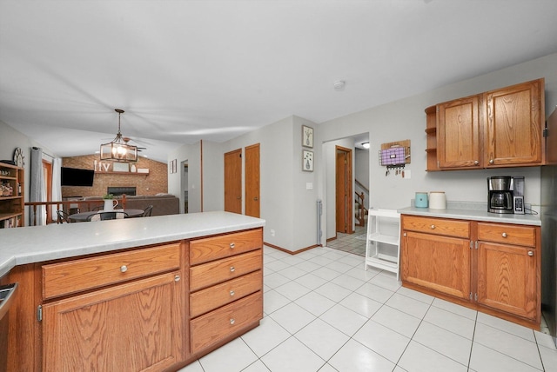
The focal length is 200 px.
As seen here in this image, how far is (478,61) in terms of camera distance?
2049 millimetres

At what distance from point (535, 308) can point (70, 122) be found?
686 cm

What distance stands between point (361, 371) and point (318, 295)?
2.96 feet

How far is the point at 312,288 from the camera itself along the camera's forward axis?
92.5 inches

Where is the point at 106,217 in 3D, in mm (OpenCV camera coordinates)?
(-2344, 433, 2777)

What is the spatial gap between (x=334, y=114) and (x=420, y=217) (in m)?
2.14

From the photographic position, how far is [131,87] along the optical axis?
2605 millimetres

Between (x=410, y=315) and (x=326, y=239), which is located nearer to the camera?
(x=410, y=315)

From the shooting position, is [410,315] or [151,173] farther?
[151,173]

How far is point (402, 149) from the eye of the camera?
282 centimetres

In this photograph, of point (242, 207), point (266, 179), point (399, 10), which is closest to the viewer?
point (399, 10)

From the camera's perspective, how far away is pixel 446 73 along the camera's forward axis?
2.26 metres

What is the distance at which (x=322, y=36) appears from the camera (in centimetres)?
174

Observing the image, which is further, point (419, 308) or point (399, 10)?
point (419, 308)

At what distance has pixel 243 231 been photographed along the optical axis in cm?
158

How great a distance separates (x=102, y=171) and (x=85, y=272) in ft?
36.4

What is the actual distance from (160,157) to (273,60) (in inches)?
379

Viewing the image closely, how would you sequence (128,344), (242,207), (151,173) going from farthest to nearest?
(151,173), (242,207), (128,344)

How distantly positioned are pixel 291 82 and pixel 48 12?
2087 millimetres

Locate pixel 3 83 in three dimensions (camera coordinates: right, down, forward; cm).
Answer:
(-331, -124, 245)

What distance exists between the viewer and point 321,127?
156 inches

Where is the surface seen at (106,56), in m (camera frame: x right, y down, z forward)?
(-1.66, -1.26, 1.97)

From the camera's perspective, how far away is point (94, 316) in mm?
1013
